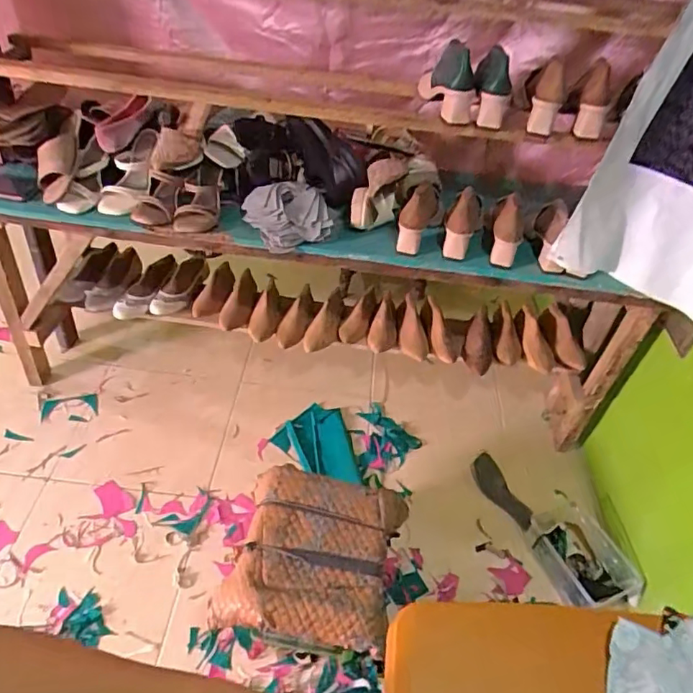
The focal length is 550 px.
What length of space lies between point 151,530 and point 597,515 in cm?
115.6

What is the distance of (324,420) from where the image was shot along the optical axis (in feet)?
5.400

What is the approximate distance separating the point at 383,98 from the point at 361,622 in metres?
1.168

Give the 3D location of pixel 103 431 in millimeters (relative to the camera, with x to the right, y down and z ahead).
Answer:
(-683, 240, 1554)

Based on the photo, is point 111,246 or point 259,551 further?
point 111,246

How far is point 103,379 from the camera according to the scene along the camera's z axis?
1.701 m

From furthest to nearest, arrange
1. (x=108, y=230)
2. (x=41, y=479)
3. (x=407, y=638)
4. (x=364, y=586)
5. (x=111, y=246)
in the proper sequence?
(x=111, y=246), (x=41, y=479), (x=108, y=230), (x=364, y=586), (x=407, y=638)

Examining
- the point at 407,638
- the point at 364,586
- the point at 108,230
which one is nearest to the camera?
the point at 407,638

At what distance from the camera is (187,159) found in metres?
1.320

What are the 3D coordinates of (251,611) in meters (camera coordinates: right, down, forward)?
(-0.166, 0.466, 0.970)

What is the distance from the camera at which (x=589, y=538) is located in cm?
139.2

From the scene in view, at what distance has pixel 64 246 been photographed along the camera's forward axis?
4.622 ft

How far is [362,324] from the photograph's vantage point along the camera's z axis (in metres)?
1.549

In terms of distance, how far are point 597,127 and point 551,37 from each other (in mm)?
369

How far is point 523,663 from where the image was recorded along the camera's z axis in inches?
20.72

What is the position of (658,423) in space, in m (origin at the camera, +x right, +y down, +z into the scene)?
(0.762, 0.187, 1.346)

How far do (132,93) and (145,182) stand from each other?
18.2cm

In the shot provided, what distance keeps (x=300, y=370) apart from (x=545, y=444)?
0.778 meters

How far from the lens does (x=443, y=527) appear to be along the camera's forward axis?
1.469 metres

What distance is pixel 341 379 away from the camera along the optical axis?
1.731 metres

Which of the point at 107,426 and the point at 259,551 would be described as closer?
the point at 259,551

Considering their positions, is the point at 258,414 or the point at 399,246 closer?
the point at 399,246

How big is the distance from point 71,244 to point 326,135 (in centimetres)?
70.9
